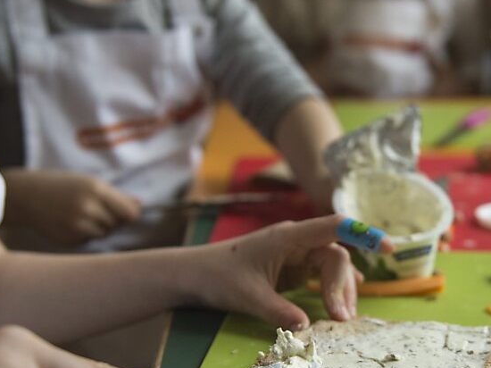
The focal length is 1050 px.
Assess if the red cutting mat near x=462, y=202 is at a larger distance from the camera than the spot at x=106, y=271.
Yes.

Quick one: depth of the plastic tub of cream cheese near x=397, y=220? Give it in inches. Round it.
30

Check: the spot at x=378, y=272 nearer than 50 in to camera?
Yes.

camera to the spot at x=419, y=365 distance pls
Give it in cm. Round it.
61

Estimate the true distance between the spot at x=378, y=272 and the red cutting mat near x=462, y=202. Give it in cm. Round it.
20

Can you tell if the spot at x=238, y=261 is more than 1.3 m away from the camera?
No.

